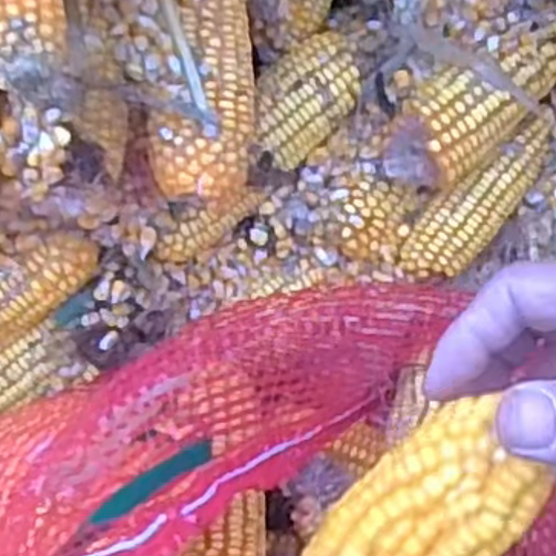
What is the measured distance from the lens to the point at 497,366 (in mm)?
304

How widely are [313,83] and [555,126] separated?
5.53 inches

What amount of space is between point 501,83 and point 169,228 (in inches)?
7.39

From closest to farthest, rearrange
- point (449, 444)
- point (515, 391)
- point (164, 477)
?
point (515, 391) → point (449, 444) → point (164, 477)

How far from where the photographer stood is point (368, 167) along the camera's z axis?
514 millimetres

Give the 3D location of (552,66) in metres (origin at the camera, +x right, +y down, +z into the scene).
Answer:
(0.147, -0.114, 0.497)

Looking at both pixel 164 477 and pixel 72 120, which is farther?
pixel 72 120

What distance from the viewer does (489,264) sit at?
0.539 meters

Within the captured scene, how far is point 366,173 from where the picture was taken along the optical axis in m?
0.515

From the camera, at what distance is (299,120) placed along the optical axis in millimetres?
491

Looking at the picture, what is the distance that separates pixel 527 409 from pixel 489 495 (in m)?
0.034

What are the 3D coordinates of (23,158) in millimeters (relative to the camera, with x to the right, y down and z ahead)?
(-104, -49, 394)

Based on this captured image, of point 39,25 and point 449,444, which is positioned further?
point 39,25

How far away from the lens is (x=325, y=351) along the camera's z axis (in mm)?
519

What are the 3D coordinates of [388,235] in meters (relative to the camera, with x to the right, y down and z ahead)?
(0.062, -0.024, 0.523)

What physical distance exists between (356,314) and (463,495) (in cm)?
27.9

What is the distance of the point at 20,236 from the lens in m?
0.462

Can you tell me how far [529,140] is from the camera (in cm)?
51.4

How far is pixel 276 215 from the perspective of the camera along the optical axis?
1.682 ft

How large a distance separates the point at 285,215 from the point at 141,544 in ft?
0.914

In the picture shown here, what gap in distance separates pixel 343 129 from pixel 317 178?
0.030 meters

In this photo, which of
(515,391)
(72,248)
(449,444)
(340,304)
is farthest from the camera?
(340,304)
